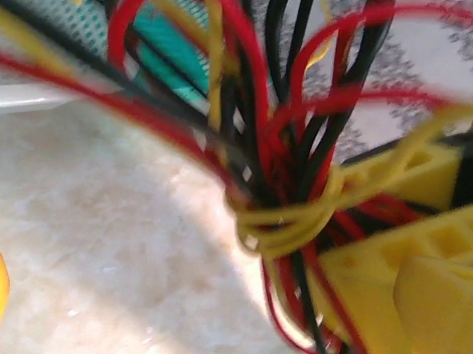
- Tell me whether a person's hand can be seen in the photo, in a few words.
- No, none visible.
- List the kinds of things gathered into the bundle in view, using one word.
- Wires
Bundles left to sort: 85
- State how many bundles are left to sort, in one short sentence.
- There are 85 bundles left to sort.
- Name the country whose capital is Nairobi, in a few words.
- Kenya
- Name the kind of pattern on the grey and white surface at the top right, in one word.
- Floral
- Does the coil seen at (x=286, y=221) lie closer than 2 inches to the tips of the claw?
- Yep
